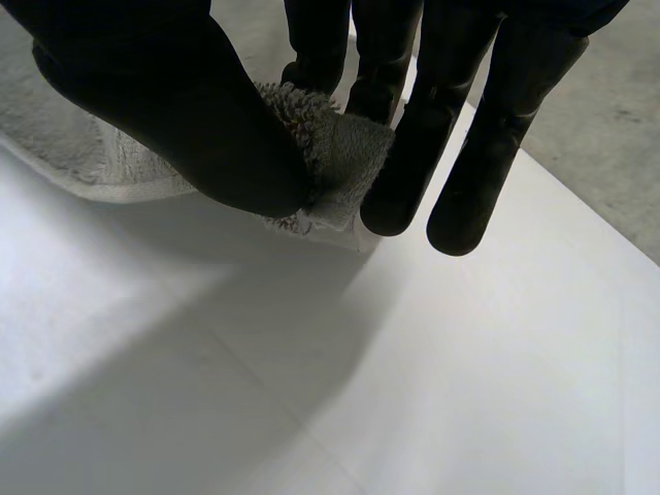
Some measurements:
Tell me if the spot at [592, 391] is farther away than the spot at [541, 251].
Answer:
no
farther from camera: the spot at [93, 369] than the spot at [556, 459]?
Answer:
no
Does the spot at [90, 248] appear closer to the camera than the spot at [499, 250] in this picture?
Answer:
yes
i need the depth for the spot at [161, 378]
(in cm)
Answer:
15.7
